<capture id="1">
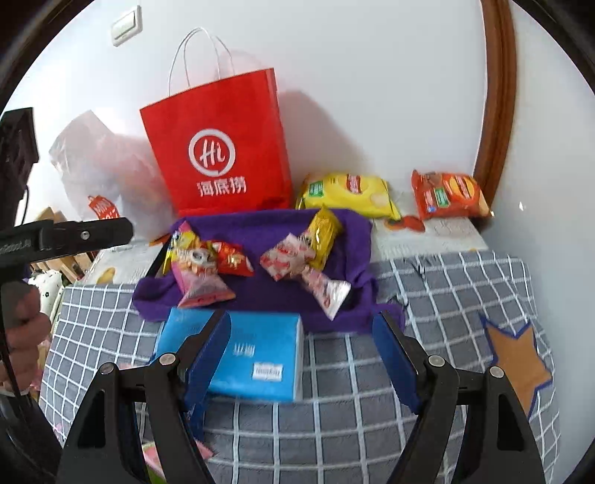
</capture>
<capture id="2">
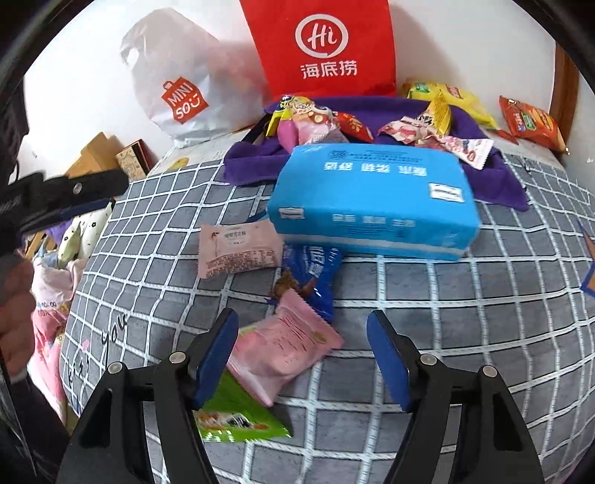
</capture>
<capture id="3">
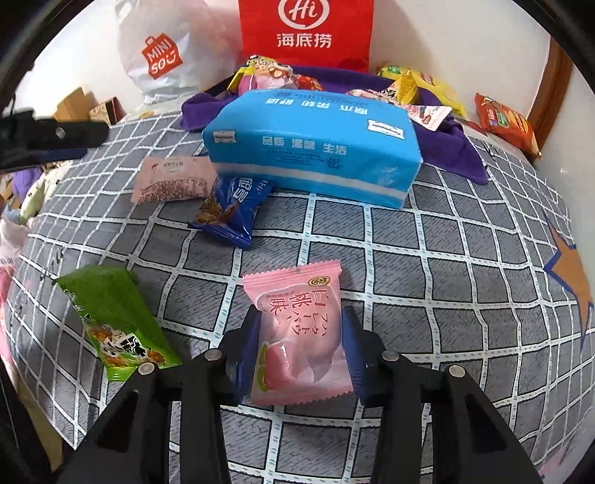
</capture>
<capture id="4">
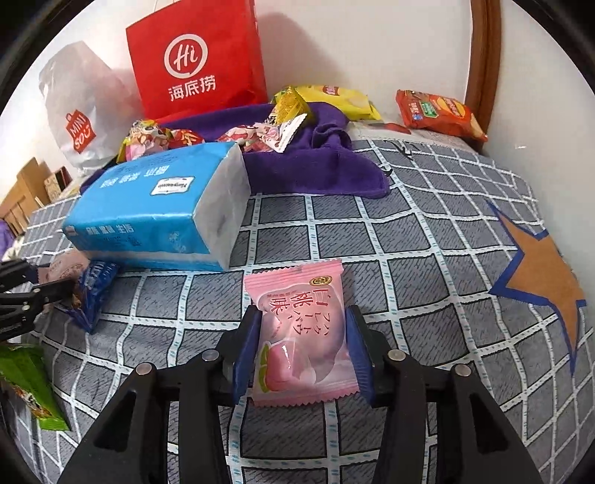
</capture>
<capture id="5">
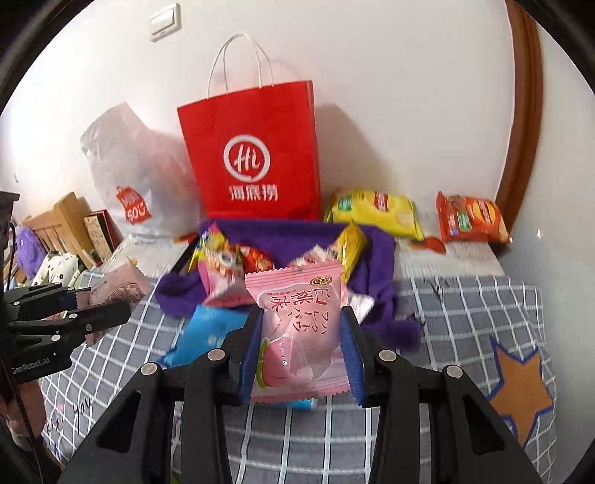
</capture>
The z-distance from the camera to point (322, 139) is 42.3 centimeters.
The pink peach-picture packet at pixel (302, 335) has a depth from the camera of 10.5 centimeters.
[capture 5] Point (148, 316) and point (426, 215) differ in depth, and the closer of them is point (148, 316).
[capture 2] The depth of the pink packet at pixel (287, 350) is 13.3 centimeters.
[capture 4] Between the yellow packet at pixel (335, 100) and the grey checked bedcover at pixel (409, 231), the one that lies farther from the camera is the yellow packet.
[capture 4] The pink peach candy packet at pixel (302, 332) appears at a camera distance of 10.1 centimeters.
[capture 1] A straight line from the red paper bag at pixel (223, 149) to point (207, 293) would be 22.0 centimeters long.
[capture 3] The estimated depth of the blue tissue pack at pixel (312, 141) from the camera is 13.2 centimeters.
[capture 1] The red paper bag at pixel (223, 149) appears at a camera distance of 31.9 centimeters.
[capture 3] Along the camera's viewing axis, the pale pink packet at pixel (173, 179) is 16.3 centimeters out.
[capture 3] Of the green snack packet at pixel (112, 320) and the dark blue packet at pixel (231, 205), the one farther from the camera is the dark blue packet.
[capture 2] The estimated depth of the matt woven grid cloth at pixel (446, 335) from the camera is 13.3 centimeters.
